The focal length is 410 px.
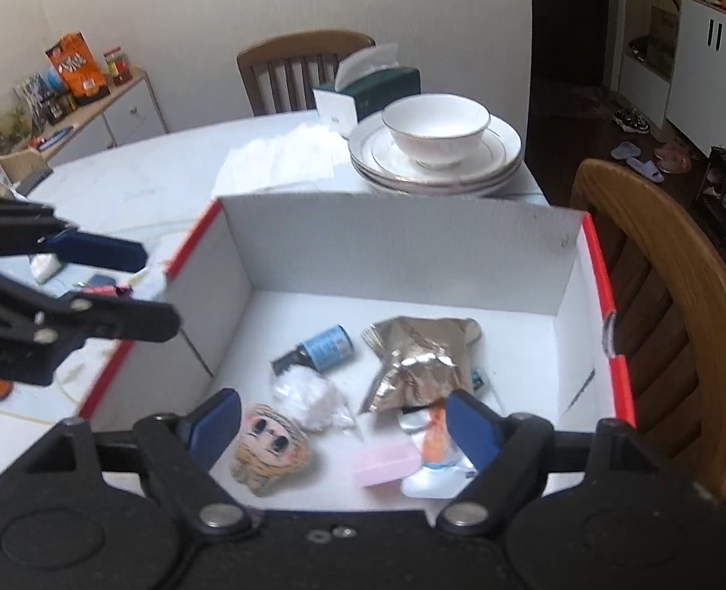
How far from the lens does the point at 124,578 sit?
0.122 ft

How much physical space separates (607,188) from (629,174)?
0.129 feet

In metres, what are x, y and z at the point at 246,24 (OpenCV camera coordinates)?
(-0.354, -0.853, 1.064)

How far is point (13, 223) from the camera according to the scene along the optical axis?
0.482 ft

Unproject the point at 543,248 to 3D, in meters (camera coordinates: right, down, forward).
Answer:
(0.130, -0.033, 0.278)

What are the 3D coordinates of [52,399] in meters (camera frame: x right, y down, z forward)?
(-0.309, 0.104, 0.319)

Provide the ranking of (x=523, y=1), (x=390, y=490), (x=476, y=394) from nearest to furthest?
(x=390, y=490) → (x=476, y=394) → (x=523, y=1)

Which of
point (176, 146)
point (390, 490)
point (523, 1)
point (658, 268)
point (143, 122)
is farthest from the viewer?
point (143, 122)

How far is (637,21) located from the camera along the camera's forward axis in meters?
1.820

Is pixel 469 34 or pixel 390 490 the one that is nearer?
pixel 390 490

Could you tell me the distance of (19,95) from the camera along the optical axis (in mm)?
845

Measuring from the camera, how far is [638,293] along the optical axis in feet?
1.475

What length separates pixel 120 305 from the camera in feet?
0.478

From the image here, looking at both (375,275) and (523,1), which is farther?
(523,1)

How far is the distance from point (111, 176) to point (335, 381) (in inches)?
24.30

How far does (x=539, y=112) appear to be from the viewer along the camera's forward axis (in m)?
2.195

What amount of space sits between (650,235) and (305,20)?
1.139 meters

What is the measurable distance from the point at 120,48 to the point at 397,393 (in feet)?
4.778

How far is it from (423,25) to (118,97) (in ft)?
3.193

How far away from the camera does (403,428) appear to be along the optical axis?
27.0 centimetres

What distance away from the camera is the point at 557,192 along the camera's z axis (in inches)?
66.37

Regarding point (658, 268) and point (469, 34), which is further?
point (469, 34)

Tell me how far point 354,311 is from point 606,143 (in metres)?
2.290
